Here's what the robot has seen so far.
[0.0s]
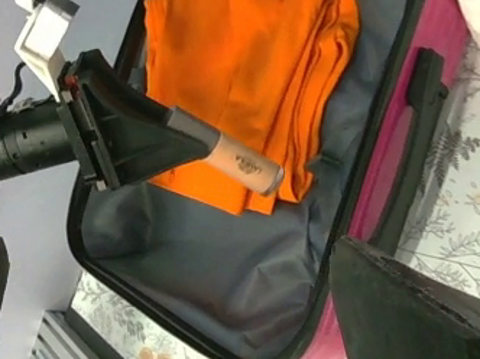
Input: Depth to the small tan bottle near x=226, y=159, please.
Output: 485 mm
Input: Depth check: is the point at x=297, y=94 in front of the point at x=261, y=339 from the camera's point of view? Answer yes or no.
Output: no
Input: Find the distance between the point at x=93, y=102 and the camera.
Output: 427 mm
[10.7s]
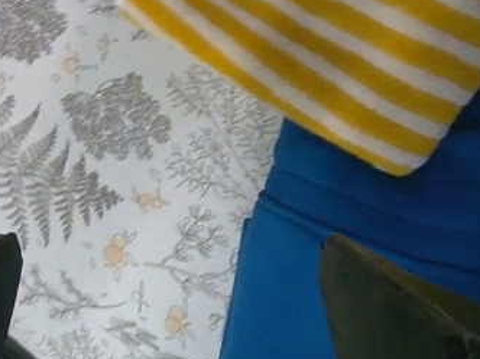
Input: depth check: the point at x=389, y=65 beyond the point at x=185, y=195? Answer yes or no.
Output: no
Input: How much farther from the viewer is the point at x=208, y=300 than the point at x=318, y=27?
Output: 99 mm
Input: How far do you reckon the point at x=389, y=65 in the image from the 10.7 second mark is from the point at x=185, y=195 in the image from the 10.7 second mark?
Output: 148 mm
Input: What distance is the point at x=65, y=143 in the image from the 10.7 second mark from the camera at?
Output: 353 mm
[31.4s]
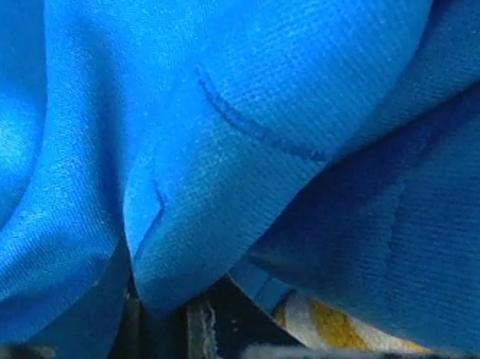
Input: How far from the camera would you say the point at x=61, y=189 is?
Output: 118 mm
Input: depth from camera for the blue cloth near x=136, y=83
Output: 113 mm
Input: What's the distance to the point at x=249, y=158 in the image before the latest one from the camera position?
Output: 319 mm
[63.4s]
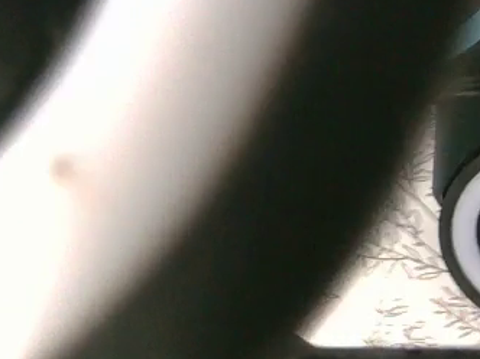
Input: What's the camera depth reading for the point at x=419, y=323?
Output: 225 mm
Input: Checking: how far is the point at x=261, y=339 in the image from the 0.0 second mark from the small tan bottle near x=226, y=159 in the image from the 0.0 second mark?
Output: 172 mm
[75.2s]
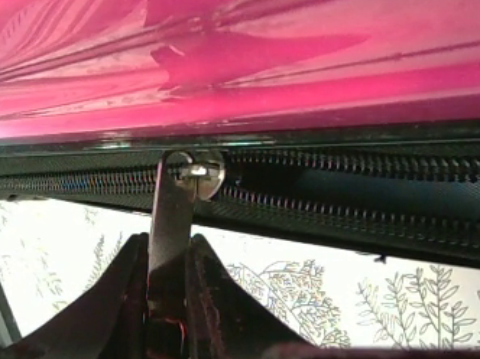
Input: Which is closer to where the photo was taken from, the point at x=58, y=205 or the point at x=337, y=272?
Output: the point at x=337, y=272
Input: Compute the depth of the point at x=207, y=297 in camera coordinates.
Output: 99 mm
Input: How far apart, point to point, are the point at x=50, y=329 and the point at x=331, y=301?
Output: 176 mm
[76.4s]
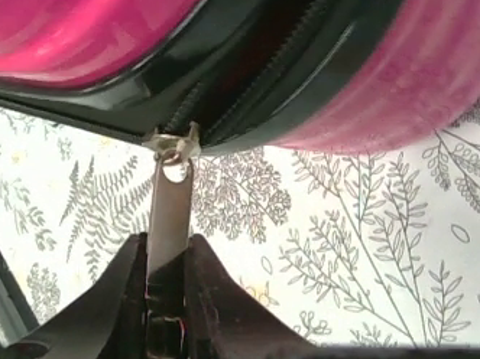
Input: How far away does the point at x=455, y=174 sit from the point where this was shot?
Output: 221 mm
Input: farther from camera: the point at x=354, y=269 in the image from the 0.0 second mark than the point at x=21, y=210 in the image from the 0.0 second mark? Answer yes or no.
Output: no
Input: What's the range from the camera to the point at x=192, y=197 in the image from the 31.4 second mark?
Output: 93 mm
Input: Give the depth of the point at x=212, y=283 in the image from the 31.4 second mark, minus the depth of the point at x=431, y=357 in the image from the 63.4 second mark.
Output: 66 mm
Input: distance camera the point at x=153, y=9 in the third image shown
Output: 112 mm
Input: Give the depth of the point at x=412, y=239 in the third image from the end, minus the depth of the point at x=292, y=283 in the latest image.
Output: -35 mm
